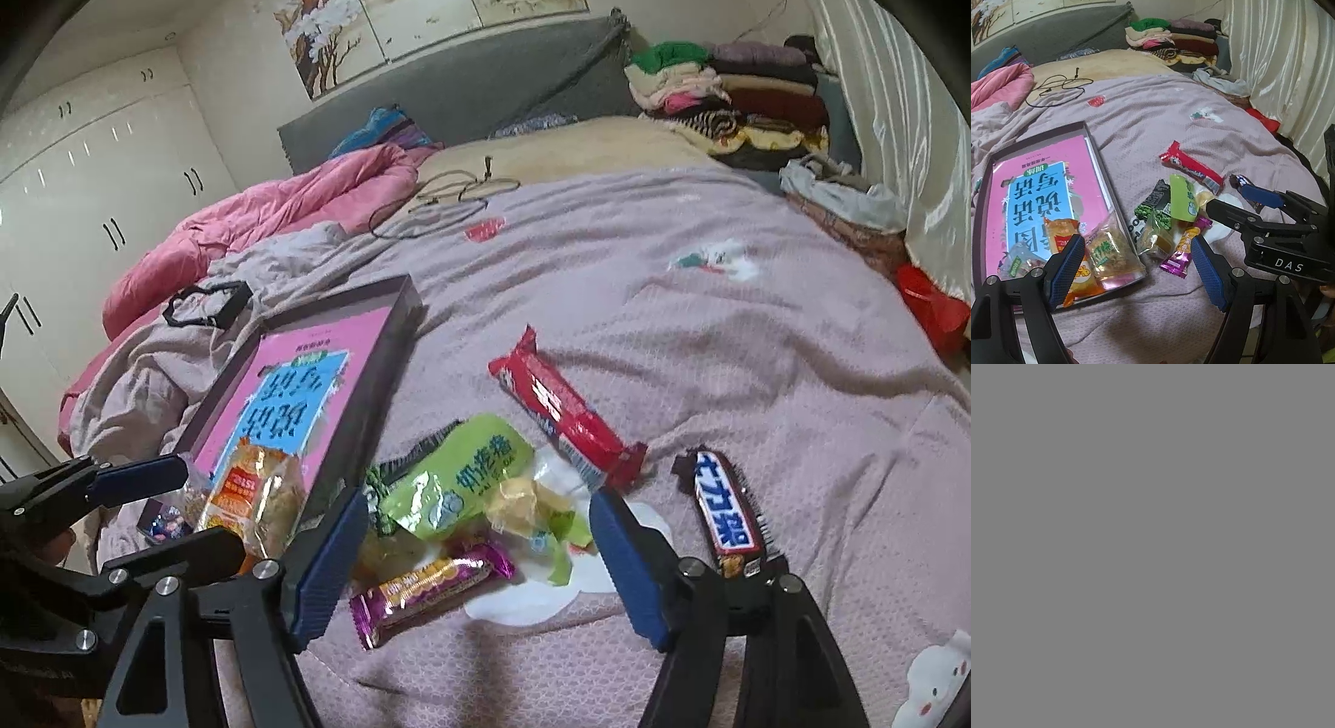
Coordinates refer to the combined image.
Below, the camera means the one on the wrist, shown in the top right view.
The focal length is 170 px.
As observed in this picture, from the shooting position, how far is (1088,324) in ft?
0.410

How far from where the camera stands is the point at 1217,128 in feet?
1.167

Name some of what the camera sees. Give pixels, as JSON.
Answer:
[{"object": "curtain", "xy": [1297, 69]}, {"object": "shallow dark box", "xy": [1098, 156]}]

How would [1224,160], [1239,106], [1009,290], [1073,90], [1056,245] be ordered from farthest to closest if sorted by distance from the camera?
[1239,106], [1073,90], [1224,160], [1056,245], [1009,290]

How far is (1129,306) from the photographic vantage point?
14.7cm

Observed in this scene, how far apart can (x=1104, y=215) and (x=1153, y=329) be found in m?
0.156

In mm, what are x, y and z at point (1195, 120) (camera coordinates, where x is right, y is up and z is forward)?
(96, 137, 358)

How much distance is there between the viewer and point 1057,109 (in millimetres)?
408

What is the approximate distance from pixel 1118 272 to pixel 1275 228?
146 millimetres

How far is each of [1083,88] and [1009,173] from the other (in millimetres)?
433

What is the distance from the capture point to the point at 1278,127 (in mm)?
1128

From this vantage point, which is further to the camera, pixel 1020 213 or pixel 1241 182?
pixel 1241 182

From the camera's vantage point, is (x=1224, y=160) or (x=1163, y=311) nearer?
(x=1163, y=311)

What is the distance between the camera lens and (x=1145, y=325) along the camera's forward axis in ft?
0.452

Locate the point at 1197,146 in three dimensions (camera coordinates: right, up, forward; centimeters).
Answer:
(7.8, 6.3, 29.5)

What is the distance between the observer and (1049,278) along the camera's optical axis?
62 millimetres

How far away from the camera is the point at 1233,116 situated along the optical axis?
42.6 centimetres

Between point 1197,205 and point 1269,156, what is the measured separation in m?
0.276
